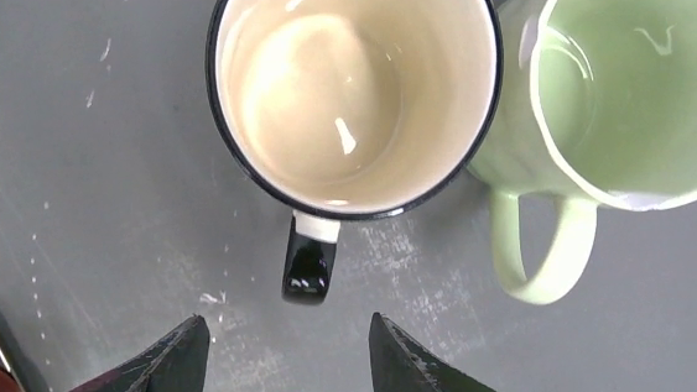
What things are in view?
Two mugs, a grey surface and gripper fingers.
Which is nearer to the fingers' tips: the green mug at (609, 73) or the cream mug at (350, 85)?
cream mug
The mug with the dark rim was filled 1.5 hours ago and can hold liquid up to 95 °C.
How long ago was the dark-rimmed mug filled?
1.5 hours ago
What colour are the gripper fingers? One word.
Black
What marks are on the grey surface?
The grey surface has pale scratches, scuffs and small white specks.
